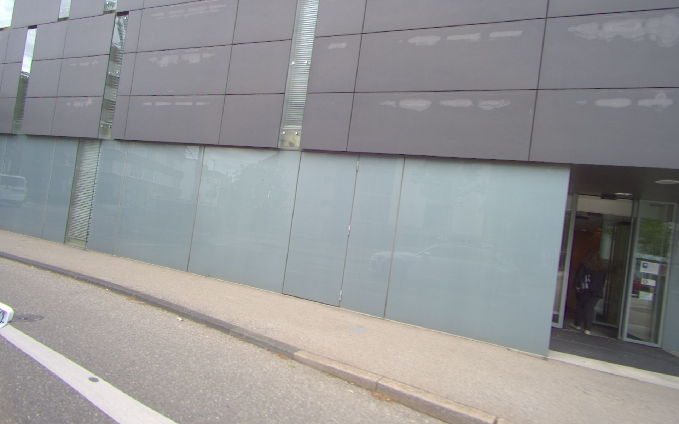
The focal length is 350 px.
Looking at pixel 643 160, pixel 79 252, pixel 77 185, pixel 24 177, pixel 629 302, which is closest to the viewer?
pixel 643 160

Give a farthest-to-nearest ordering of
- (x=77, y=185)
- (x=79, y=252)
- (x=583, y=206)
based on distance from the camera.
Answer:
1. (x=77, y=185)
2. (x=79, y=252)
3. (x=583, y=206)

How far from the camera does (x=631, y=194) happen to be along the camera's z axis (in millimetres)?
6529

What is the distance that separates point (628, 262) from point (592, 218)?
126cm

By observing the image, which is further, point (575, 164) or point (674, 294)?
point (674, 294)

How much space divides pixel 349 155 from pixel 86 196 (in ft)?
24.9

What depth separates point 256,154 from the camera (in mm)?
7277

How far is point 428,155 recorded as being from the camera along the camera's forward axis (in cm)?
582

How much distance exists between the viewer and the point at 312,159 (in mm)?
6769

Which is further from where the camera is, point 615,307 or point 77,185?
point 77,185

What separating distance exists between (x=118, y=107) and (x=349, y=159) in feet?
21.0

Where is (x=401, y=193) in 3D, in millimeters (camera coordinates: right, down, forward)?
(1055, -465, 6093)

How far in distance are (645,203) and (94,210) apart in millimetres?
12726

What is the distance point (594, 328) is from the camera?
747cm

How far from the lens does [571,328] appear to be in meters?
7.53

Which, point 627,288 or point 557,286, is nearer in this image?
point 557,286

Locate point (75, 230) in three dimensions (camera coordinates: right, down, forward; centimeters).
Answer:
(-721, 22, 948)

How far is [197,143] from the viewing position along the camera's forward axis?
7.78 meters

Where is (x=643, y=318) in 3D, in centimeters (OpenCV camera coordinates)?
(651, 202, 751)

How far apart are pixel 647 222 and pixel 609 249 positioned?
1960mm

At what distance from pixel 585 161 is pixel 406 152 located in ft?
8.48

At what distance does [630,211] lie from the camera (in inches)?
293

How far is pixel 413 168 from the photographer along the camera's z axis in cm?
603
